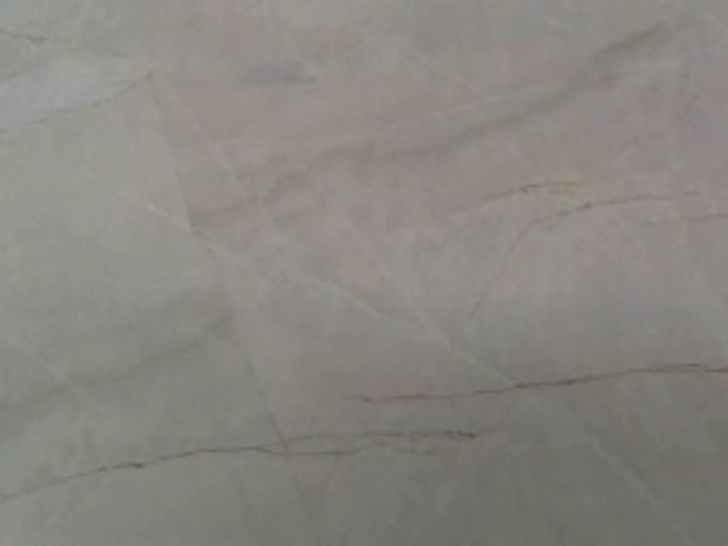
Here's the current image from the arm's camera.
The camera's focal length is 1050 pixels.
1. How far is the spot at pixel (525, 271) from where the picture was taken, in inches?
about 6.9 inches
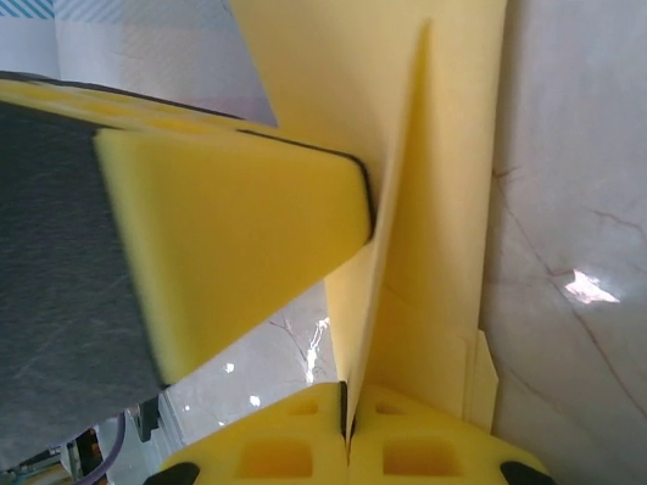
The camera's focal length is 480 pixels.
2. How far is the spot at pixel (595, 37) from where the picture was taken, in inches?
about 2.0 inches
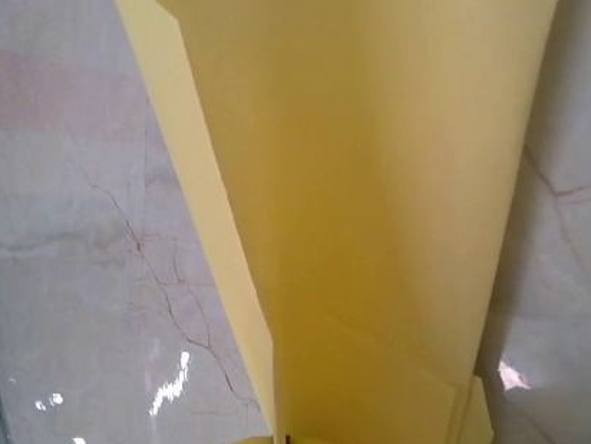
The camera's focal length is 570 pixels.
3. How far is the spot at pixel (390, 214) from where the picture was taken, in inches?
about 3.1 inches
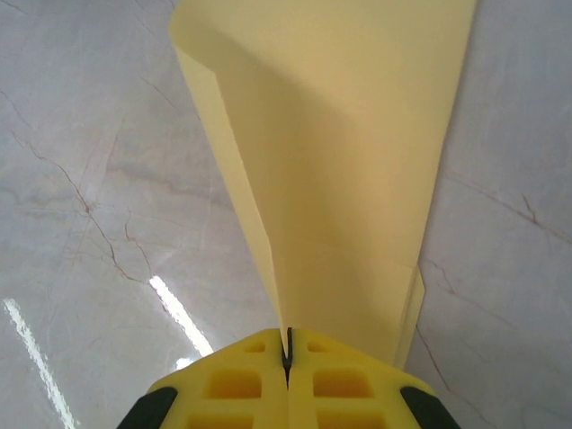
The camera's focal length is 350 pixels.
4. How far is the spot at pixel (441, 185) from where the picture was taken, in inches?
about 4.1 inches
